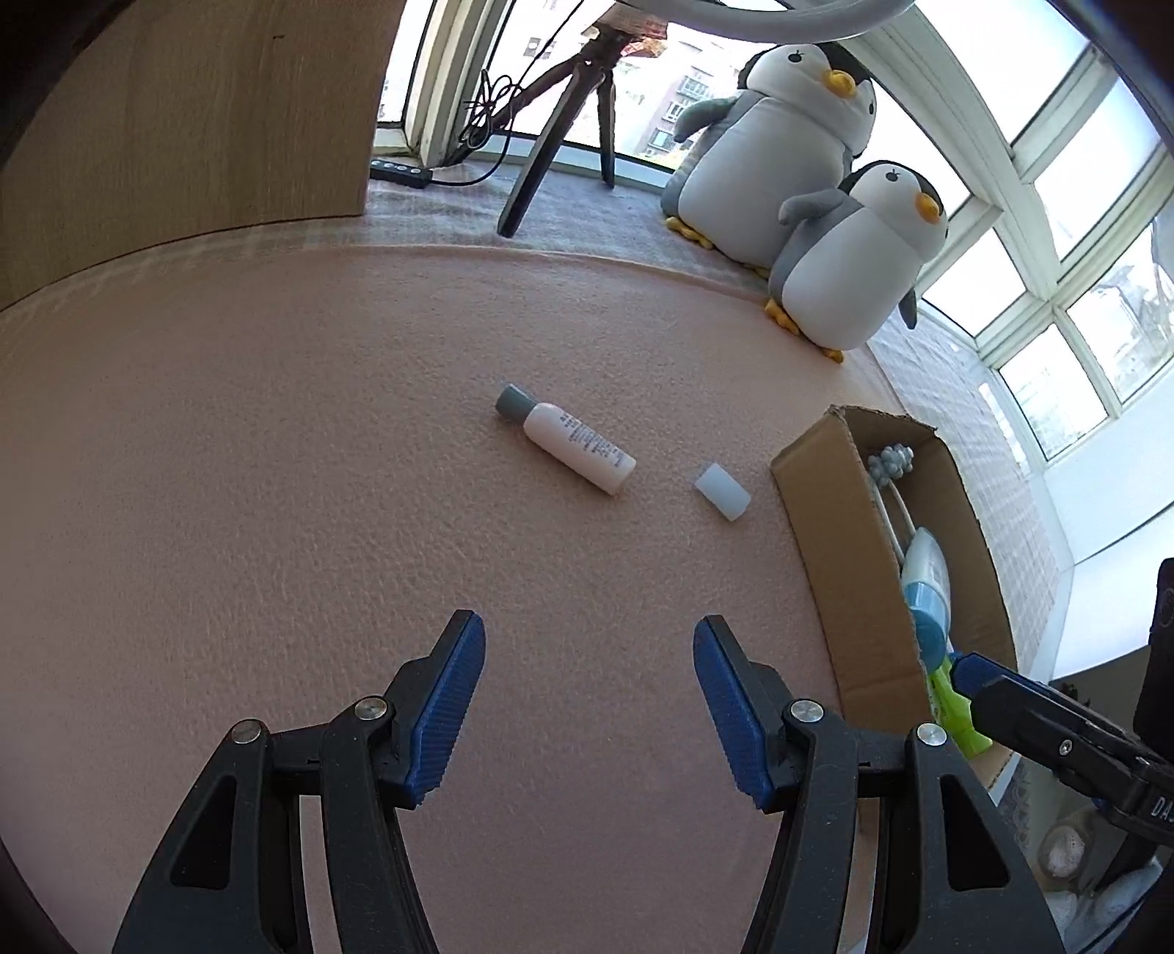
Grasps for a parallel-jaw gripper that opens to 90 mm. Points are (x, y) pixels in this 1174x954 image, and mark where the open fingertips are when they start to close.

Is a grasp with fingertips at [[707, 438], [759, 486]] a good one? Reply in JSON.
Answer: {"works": false, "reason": "misses"}

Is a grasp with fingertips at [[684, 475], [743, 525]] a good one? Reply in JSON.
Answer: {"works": true}

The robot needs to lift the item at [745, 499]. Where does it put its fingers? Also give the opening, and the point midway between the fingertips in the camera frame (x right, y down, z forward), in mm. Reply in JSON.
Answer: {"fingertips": [[698, 459], [740, 534]], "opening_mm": 48, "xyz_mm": [71, -3, 244]}

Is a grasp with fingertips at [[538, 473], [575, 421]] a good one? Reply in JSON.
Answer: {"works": true}

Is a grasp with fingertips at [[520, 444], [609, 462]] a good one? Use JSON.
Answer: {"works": false, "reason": "finger_hits_object"}

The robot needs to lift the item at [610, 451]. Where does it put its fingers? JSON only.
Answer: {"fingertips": [[535, 497], [577, 405]]}

